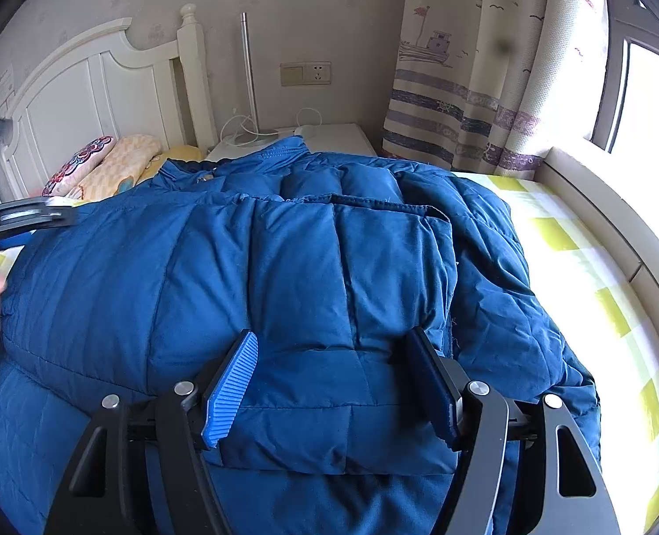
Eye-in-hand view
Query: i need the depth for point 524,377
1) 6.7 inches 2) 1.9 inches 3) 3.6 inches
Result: 3) 3.6 inches
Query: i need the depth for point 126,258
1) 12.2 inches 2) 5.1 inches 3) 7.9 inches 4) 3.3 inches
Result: 2) 5.1 inches
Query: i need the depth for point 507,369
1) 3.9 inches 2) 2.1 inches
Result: 1) 3.9 inches
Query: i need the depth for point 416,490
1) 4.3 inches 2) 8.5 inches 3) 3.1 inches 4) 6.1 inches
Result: 3) 3.1 inches
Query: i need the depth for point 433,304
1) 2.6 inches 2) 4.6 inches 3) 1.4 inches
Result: 2) 4.6 inches
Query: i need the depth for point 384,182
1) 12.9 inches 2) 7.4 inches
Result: 2) 7.4 inches
